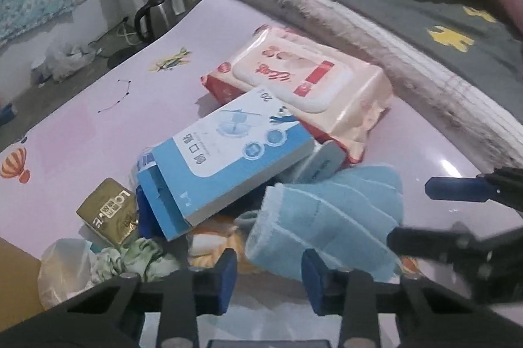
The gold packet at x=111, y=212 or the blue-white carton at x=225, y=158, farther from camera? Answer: The gold packet
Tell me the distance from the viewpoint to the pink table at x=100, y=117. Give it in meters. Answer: 0.384 meters
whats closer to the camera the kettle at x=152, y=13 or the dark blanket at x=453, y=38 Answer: The dark blanket
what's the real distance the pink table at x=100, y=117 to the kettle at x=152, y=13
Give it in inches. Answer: 42.4 inches
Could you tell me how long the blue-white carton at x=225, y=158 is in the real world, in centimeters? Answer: 13.3 centimeters
